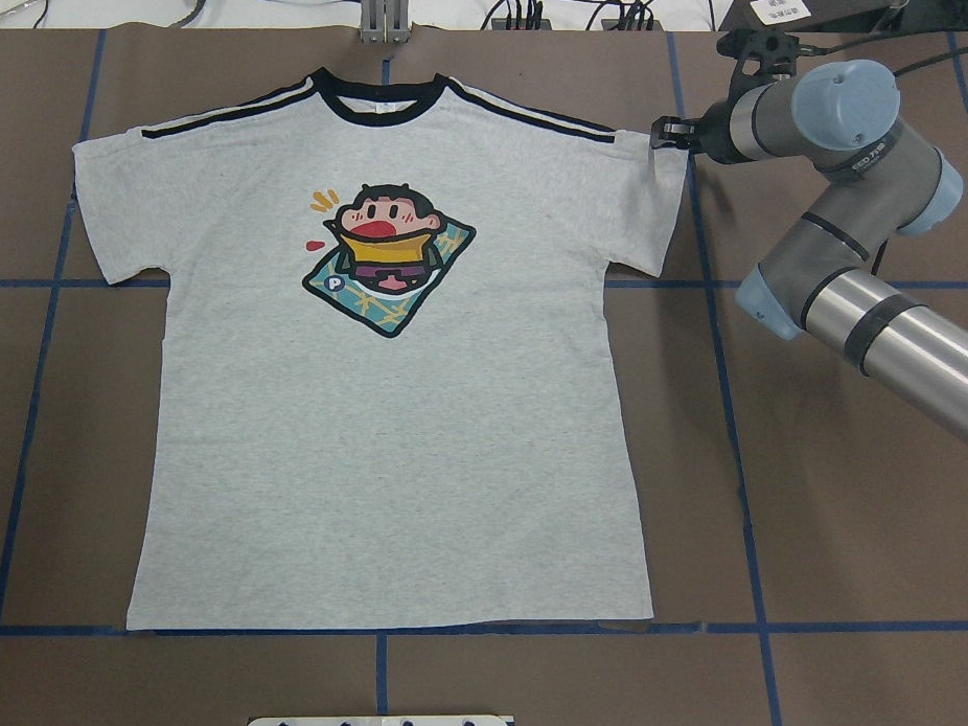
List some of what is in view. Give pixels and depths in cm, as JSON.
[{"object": "grey cartoon print t-shirt", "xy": [388, 391], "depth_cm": 84.5}, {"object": "black laptop", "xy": [740, 14], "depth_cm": 112.7}, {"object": "aluminium frame post", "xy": [383, 19], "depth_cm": 99.7}]
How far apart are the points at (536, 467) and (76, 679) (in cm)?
52.5
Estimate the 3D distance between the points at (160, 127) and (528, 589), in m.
0.74
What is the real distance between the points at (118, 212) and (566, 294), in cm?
56.9
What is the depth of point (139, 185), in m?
0.94
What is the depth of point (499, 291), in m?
0.89
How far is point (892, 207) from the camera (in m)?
0.69
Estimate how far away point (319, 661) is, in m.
0.74
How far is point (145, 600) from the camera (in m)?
0.76
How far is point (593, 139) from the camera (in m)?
0.97
